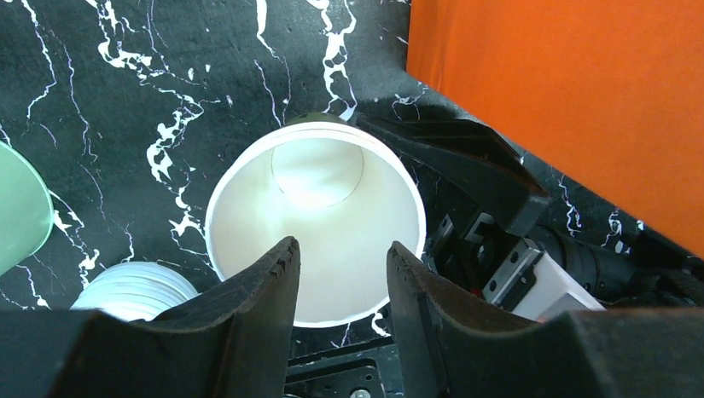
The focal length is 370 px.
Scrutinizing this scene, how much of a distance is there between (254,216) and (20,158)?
0.609 ft

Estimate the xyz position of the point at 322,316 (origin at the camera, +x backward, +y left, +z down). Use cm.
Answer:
(-16.4, 1.3, 5.2)

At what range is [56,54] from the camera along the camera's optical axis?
0.225 m

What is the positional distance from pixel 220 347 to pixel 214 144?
0.222m

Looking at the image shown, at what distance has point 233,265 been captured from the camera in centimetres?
16.8

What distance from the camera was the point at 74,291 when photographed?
0.290 m

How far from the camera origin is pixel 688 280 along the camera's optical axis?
208 millimetres

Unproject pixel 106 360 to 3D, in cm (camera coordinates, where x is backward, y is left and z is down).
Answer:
(-3.4, 2.3, 1.5)

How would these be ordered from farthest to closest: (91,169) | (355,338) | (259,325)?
(355,338) > (91,169) > (259,325)

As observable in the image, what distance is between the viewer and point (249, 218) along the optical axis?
0.186m

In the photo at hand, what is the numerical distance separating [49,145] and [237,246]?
17.7 cm

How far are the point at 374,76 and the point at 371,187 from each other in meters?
0.086

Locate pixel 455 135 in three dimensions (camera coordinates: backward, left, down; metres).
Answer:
(-0.223, -0.062, -0.038)

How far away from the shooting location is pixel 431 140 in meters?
0.217

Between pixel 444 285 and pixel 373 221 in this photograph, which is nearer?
pixel 444 285

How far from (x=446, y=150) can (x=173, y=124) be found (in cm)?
18.0

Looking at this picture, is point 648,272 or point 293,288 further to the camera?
point 648,272

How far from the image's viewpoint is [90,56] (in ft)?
0.745

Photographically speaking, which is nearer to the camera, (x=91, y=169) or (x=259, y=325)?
(x=259, y=325)

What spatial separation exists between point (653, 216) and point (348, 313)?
125 mm

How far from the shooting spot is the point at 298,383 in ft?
1.134

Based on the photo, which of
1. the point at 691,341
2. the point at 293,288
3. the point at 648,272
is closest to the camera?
the point at 691,341

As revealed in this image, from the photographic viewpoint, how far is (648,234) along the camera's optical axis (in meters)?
0.250
